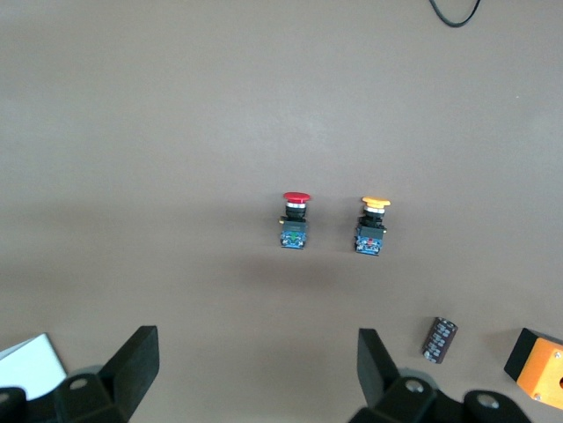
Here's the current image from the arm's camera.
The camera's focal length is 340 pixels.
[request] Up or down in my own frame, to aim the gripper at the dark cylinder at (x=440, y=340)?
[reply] down
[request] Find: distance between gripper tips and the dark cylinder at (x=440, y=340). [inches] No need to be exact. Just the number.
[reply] 17
